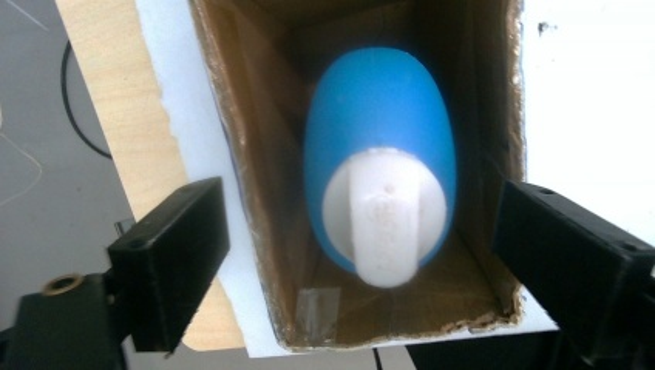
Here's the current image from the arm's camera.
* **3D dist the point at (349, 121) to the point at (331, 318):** 0.088 m
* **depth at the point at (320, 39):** 0.258 m
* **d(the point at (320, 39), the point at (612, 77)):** 0.217 m
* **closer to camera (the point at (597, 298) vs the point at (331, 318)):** the point at (597, 298)
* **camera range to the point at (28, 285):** 1.215 m
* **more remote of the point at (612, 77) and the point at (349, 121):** the point at (612, 77)
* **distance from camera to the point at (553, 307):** 0.077 m
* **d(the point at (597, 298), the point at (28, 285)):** 1.659 m
